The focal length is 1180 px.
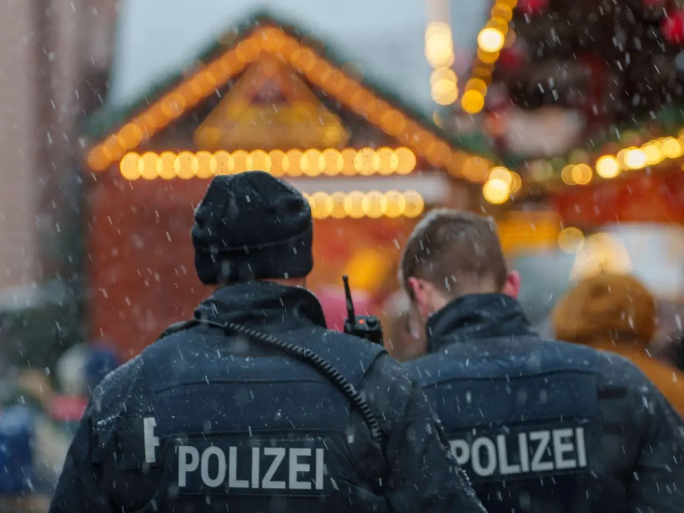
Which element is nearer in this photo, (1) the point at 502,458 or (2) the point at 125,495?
(2) the point at 125,495

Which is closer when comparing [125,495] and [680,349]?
[125,495]

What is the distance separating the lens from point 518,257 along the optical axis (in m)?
19.3

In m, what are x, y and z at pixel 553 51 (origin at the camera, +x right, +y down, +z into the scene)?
(2.34, -2.27, 13.03)

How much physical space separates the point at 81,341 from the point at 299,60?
13.5 feet

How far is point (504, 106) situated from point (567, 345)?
12433mm

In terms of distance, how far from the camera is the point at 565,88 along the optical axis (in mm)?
14197

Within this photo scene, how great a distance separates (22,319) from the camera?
1427 cm

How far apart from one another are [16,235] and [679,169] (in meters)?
12.9

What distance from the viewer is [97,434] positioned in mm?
2545

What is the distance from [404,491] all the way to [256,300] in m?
0.51

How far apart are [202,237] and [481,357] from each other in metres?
0.96

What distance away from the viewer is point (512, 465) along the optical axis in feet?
10.2

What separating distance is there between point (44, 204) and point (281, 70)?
12.6m

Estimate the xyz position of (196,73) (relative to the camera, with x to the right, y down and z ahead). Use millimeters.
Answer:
(-1488, -1874, 12145)

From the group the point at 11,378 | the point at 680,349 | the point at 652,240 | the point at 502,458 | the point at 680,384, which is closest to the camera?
the point at 502,458

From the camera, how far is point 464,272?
327cm

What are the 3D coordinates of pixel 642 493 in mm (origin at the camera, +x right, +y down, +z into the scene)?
(780, 616, 3048)

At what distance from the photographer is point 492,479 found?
10.2ft

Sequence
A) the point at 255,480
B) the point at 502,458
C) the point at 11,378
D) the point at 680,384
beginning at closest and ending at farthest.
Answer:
1. the point at 255,480
2. the point at 502,458
3. the point at 680,384
4. the point at 11,378

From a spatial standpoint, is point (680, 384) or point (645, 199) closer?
point (680, 384)

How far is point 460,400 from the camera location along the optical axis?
317 cm

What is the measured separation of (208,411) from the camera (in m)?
2.52
